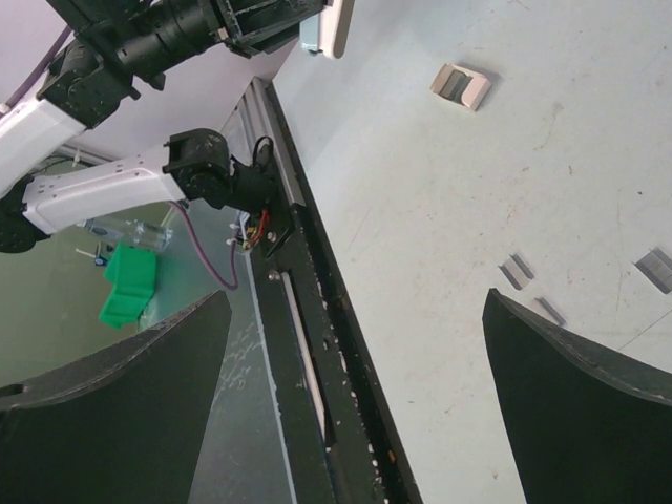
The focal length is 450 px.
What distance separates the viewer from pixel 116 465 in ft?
0.267

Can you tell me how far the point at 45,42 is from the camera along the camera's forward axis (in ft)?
2.438

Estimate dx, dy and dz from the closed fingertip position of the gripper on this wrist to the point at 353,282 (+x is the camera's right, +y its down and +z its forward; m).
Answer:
(0.013, 0.017, 0.341)

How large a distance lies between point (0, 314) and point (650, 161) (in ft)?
5.791

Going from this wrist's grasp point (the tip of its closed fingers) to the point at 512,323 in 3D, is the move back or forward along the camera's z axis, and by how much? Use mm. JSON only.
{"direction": "back", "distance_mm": 31}

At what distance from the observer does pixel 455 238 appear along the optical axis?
39.4 centimetres

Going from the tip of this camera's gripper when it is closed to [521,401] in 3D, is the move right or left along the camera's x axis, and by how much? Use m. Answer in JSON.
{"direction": "right", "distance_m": 0.040}

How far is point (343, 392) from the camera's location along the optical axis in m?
0.453

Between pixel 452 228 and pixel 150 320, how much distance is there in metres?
0.765

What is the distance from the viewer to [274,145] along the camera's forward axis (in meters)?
0.708

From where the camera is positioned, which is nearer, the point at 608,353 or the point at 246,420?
the point at 608,353

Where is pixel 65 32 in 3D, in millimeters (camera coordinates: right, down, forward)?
(-293, -239, 503)

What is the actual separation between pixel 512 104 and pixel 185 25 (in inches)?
12.38

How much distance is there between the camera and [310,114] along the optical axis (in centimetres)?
66.0

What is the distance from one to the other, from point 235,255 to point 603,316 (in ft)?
1.811

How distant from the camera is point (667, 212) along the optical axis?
0.267 metres

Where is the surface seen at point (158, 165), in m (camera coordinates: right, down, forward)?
(-0.219, -0.107, 0.569)

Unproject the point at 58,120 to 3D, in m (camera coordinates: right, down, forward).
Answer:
(-0.291, -0.138, 0.487)

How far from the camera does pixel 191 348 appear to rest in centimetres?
11.6

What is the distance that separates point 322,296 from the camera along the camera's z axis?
0.523 metres

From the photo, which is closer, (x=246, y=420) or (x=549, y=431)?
(x=549, y=431)

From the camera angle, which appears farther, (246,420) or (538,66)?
(246,420)

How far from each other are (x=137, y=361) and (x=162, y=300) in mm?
911

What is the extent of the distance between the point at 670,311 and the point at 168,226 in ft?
3.157

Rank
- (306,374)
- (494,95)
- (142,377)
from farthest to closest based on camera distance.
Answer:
(306,374) → (494,95) → (142,377)

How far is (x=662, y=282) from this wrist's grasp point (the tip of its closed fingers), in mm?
219

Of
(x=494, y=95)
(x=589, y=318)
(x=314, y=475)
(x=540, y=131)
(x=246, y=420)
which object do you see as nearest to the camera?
(x=589, y=318)
